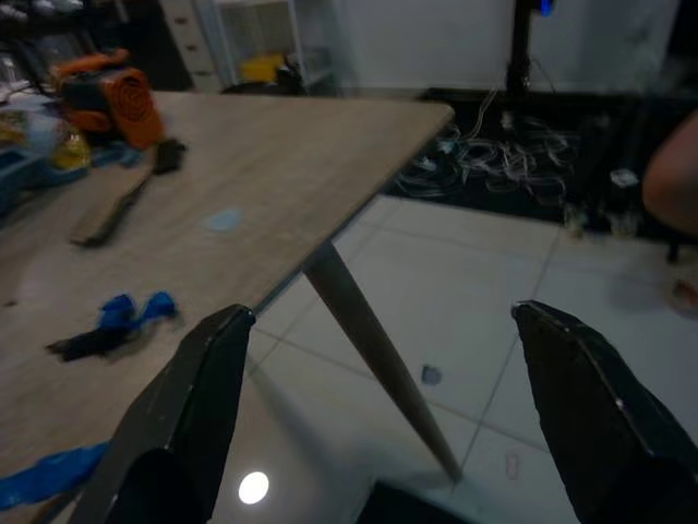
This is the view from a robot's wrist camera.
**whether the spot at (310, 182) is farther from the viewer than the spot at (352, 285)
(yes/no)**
no

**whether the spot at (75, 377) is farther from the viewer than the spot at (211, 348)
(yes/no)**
yes

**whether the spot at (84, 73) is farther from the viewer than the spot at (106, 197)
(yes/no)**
yes

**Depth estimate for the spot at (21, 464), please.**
The z-distance from the camera to the spot at (21, 464) is 21 cm.

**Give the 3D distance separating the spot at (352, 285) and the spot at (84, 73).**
The actual distance between the spot at (352, 285) and the spot at (84, 73) is close to 40 cm.

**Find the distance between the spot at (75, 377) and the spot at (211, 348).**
The spot at (75, 377) and the spot at (211, 348) sit about 22 cm from each other.

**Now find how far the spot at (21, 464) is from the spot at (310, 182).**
The 3D distance between the spot at (310, 182) and the spot at (21, 464) comes to 26 cm.

